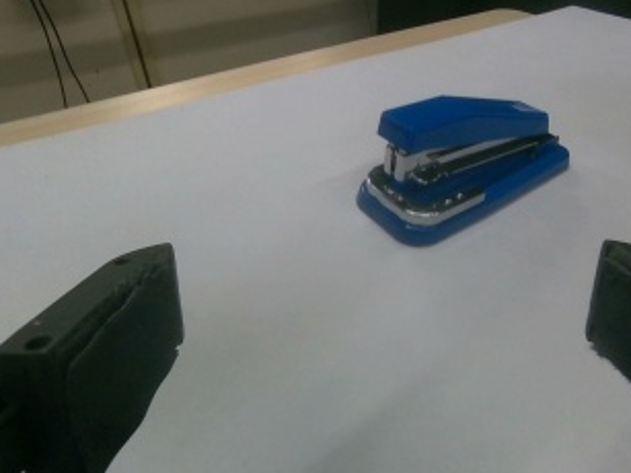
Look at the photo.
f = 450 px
| real distance point (x=292, y=136) to point (x=420, y=114) (cm) | 12.4 |
| real distance point (x=210, y=23) to point (x=560, y=77) (cm) | 128.1 |
| real distance point (x=494, y=132) to point (x=46, y=85) (cm) | 132.2 |
